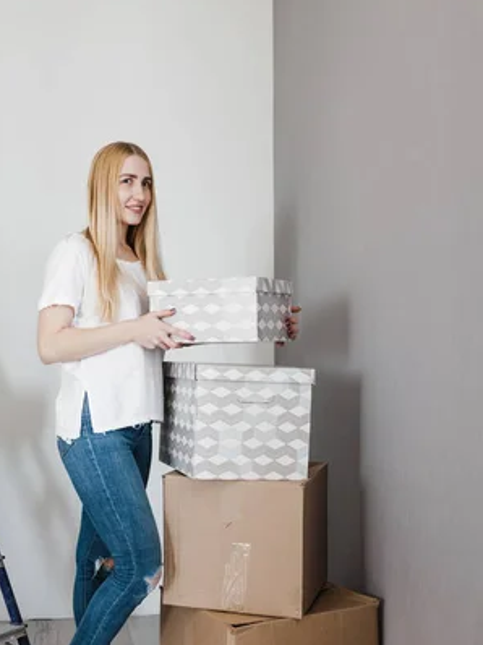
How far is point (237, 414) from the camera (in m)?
2.197
